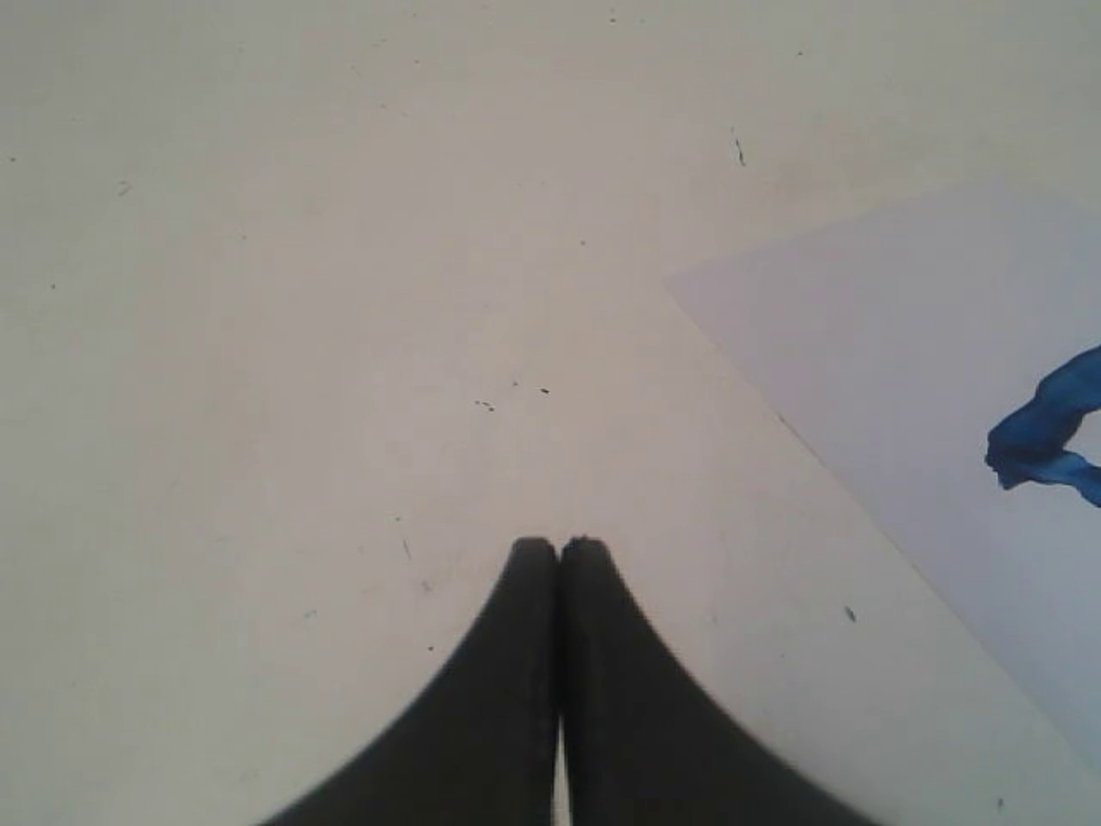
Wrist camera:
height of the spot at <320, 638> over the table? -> 0.0 cm.
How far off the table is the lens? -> 23.0 cm.
